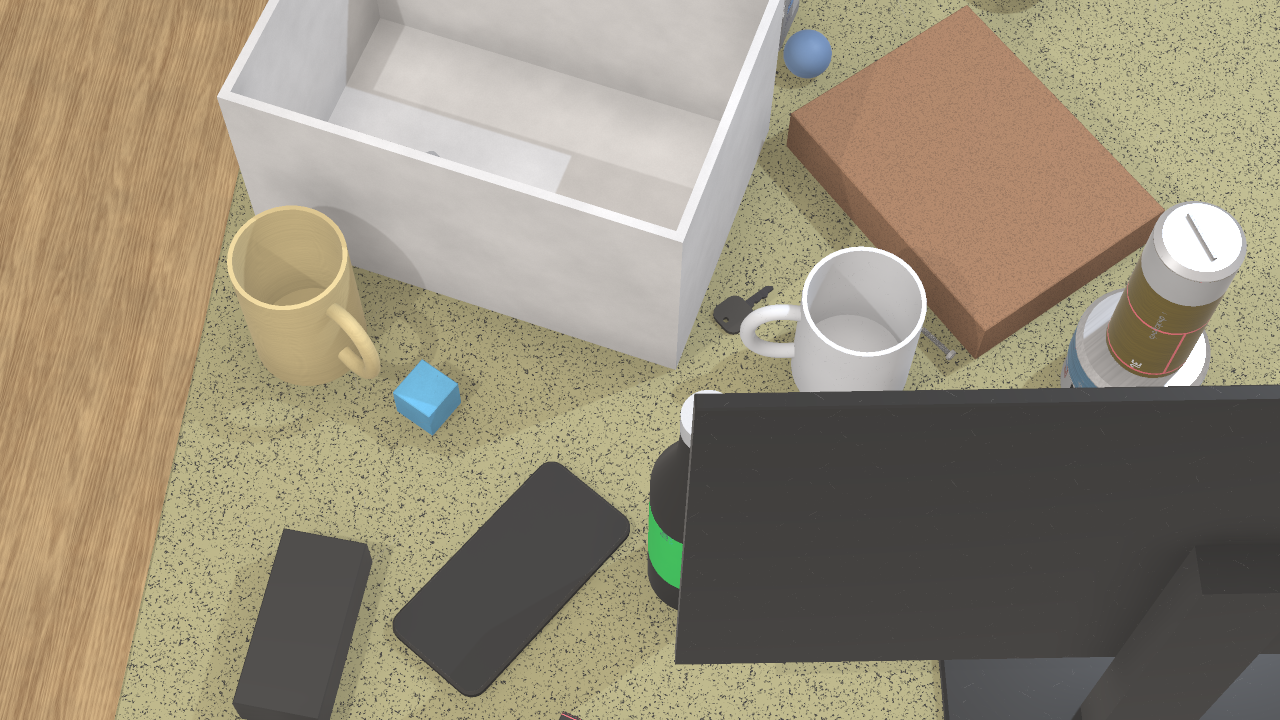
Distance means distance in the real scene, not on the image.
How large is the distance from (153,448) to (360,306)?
33.37 inches

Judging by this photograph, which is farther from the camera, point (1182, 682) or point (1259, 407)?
point (1182, 682)

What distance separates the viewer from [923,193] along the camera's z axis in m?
1.33

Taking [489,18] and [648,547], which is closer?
[648,547]

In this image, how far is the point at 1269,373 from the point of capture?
132.5 centimetres

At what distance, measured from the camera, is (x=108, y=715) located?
1945 mm

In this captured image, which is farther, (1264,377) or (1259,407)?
(1264,377)

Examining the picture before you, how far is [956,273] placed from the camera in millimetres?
1308

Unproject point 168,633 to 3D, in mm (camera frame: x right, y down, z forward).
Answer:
(-293, 170, 1239)

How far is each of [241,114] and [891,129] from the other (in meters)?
0.44

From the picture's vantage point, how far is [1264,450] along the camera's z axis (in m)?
0.87

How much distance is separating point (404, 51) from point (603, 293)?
28.6 centimetres

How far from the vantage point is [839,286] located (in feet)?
4.26

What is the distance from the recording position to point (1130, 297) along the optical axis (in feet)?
3.91

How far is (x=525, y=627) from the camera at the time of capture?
1.23 meters

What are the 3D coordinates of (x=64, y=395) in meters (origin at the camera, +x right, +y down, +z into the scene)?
(-0.606, 0.037, 2.098)

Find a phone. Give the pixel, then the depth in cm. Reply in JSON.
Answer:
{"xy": [511, 578], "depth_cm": 124.8}

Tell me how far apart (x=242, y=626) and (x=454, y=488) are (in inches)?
6.24
